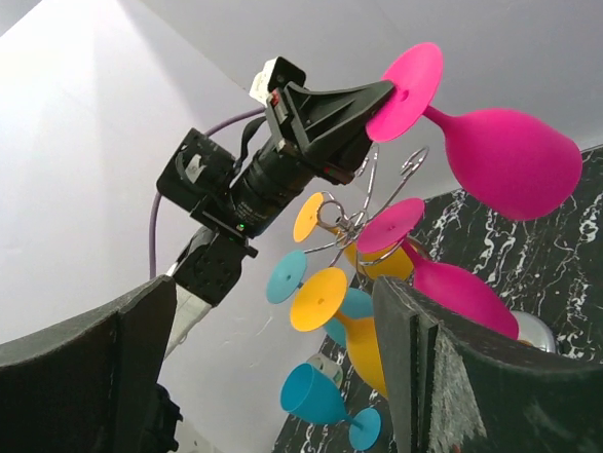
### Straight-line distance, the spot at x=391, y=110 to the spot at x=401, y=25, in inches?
~20.5in

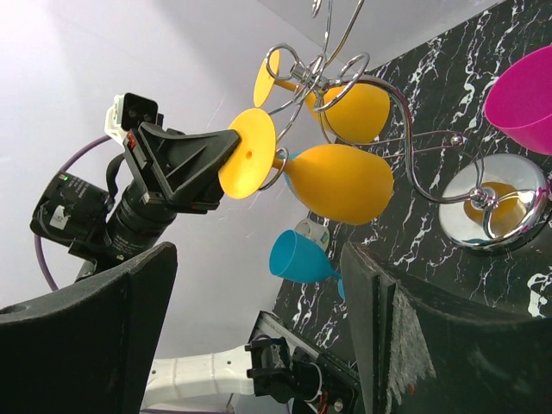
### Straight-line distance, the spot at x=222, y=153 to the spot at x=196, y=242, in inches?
~22.3in

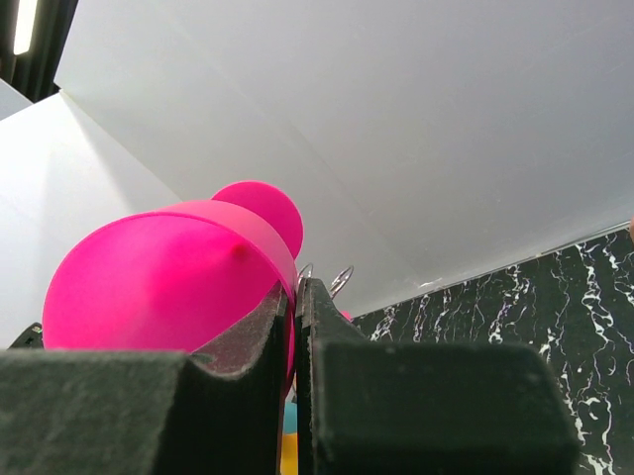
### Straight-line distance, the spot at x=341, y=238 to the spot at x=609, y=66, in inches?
~23.3in

